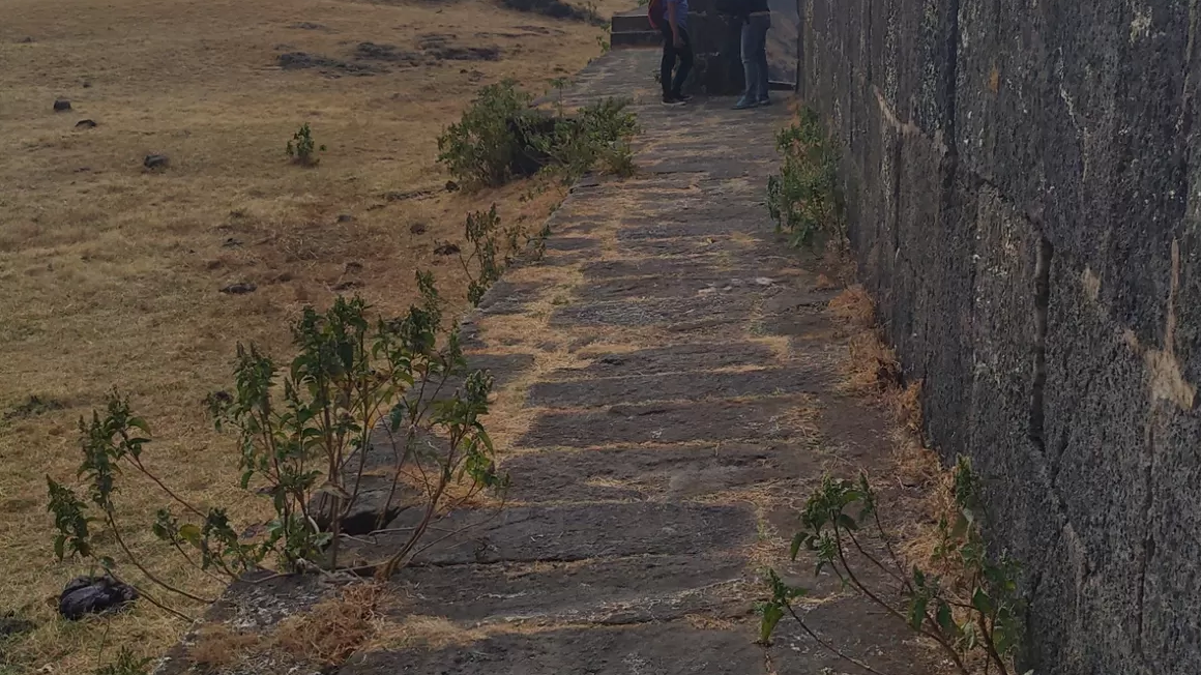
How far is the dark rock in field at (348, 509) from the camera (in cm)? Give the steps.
Edges: (309, 512), (397, 514)
Real size ~ 20.4 cm
Size in pixels = sqrt((397 - 309)**2 + (514 - 512)**2) = 88 px
Focal length ~ 1430 px
Depth = focal length * real size / size in pixels = 1430 * 20.4 / 88 = 331.5 cm
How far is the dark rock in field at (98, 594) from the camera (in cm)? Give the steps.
Edges: (57, 607), (136, 590)
Real size ~ 22.1 cm
Size in pixels = sqrt((136 - 57)**2 + (607 - 590)**2) = 81 px
Depth = focal length * real size / size in pixels = 1430 * 22.1 / 81 = 390.2 cm
